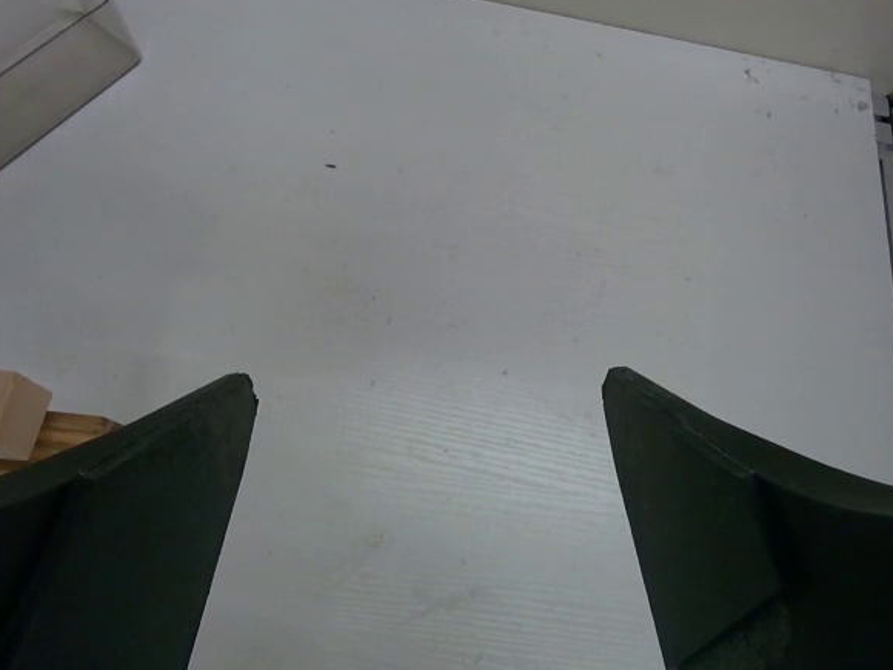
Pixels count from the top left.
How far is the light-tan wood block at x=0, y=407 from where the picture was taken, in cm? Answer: 23.0
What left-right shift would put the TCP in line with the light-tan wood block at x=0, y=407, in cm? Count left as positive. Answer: 16.6
